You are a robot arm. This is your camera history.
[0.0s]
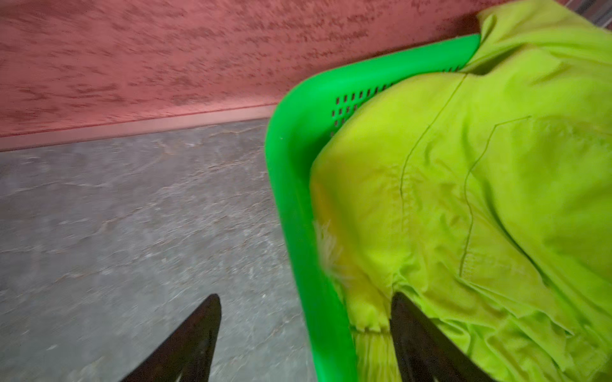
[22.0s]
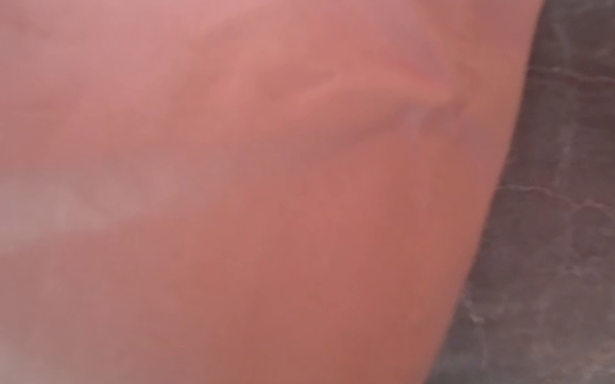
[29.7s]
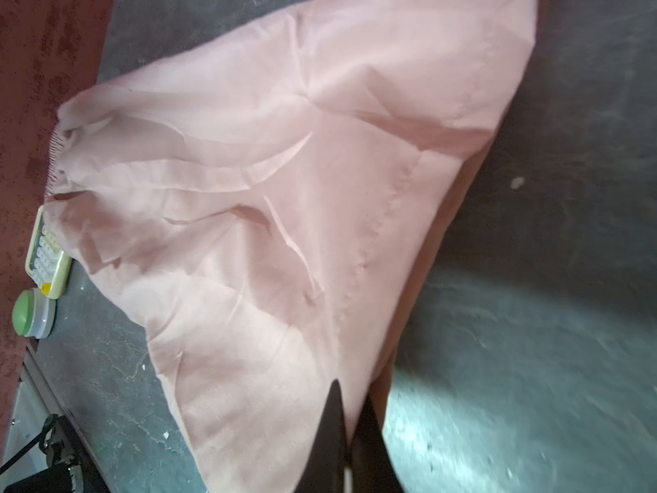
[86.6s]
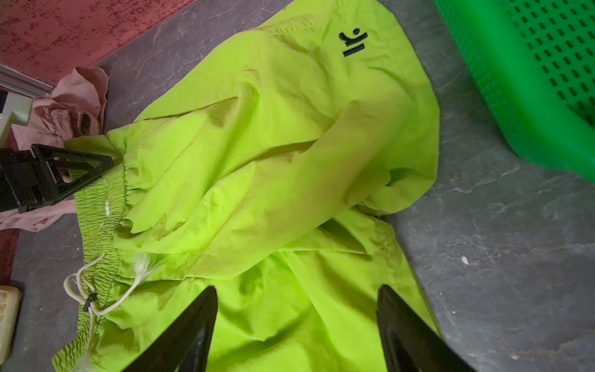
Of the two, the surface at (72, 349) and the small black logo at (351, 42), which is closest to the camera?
The small black logo at (351, 42)
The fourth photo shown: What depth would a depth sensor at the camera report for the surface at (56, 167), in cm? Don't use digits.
Twenty-eight centimetres
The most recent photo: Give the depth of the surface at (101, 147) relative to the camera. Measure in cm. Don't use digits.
Thirty-six centimetres
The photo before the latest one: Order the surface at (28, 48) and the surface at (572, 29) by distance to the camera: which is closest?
The surface at (572, 29)
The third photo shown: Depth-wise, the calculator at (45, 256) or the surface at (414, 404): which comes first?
The surface at (414, 404)
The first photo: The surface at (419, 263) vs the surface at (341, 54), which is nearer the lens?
The surface at (419, 263)
